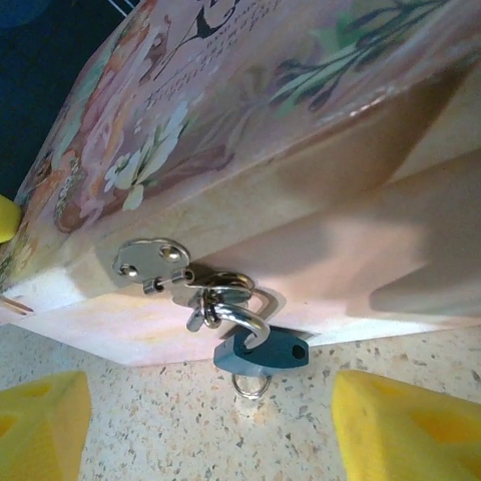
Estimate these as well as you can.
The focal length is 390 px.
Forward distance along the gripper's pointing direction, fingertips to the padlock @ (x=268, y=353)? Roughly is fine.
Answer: Approx. 2 centimeters.
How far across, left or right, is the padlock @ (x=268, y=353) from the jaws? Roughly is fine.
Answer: Right: 2 centimeters.
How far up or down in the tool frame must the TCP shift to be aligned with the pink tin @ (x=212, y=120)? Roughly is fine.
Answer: Up: 6 centimeters.
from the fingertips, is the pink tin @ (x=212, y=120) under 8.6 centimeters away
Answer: Yep.
